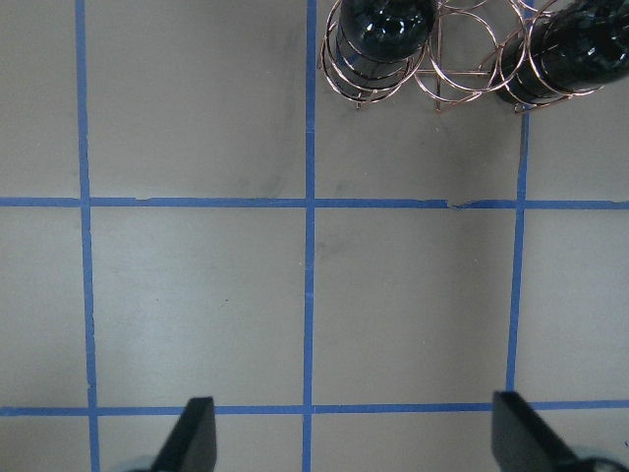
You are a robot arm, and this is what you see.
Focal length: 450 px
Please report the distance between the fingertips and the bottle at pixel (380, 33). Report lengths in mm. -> About 267 mm
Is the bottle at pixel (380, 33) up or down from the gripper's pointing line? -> Up
